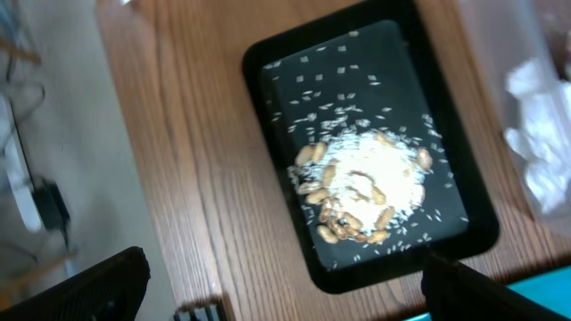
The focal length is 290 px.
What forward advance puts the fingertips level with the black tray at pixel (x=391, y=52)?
Around 26.9 centimetres

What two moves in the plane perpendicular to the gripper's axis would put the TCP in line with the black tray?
Right 11.6 centimetres; up 4.0 centimetres

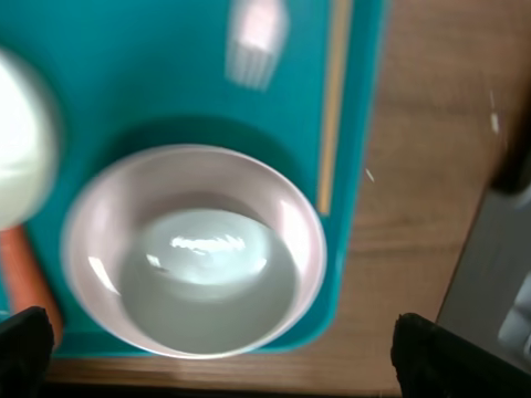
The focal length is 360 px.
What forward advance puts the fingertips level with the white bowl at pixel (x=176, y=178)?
Around 15.6 centimetres

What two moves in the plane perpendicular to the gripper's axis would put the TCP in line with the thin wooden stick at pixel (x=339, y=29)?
Right 6.8 centimetres; up 7.0 centimetres

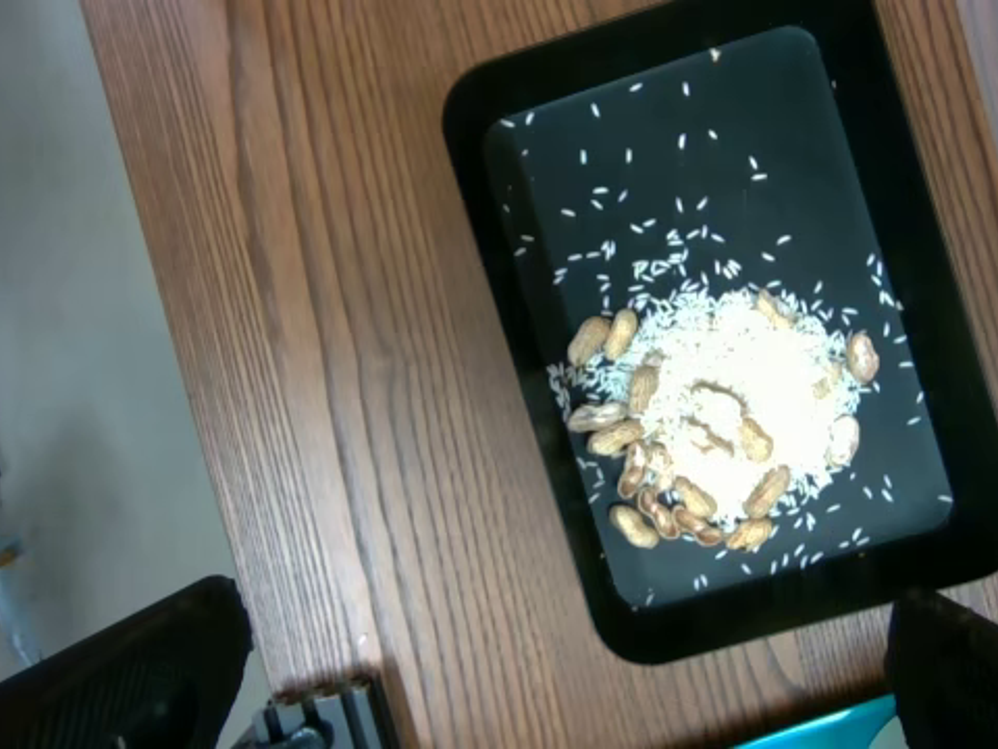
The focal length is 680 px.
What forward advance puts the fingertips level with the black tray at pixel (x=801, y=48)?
Around 28.0 centimetres

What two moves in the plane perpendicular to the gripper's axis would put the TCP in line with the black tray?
Right 10.9 centimetres; up 7.1 centimetres

